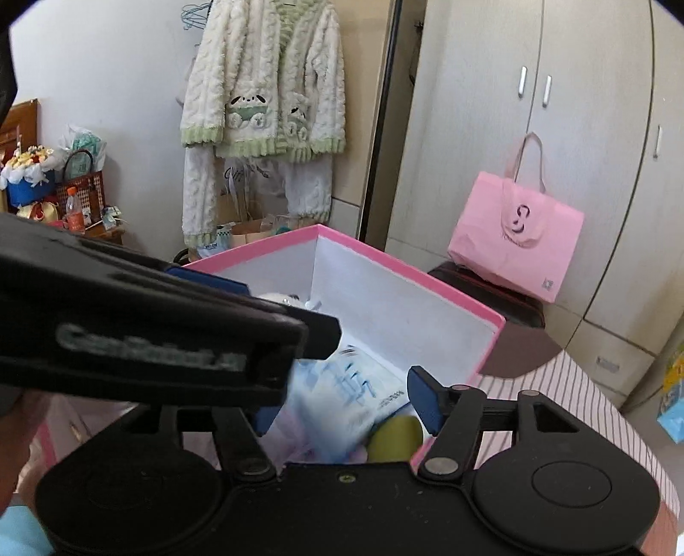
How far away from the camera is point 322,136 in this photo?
0.97 m

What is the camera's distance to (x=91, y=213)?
0.84 metres

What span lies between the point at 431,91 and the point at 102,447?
101.4 centimetres

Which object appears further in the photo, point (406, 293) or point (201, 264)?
point (406, 293)

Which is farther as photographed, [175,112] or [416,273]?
[175,112]

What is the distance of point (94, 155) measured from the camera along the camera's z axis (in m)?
0.85

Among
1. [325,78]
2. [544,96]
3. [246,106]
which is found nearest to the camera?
[544,96]

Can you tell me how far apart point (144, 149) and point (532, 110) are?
4.871ft

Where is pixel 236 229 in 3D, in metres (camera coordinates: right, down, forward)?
(-0.422, -0.281, 1.157)

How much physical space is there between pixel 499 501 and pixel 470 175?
93.9 centimetres

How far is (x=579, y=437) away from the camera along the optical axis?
0.183 feet

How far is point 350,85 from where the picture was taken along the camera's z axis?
978 mm

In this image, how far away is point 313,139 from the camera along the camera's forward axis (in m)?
0.98

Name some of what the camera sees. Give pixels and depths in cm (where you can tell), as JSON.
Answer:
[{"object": "striped bedcover", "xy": [577, 406], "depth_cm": 31.3}, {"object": "tissue pack", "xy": [343, 398]}, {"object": "box", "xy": [405, 269], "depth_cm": 27.5}, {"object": "cream cardigan", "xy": [264, 84], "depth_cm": 75.6}]

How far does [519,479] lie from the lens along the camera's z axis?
0.05m

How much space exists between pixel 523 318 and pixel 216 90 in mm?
1012

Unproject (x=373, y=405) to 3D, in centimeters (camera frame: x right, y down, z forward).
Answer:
(1.9, 7.4, 22.2)

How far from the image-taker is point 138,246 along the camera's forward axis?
1295 millimetres
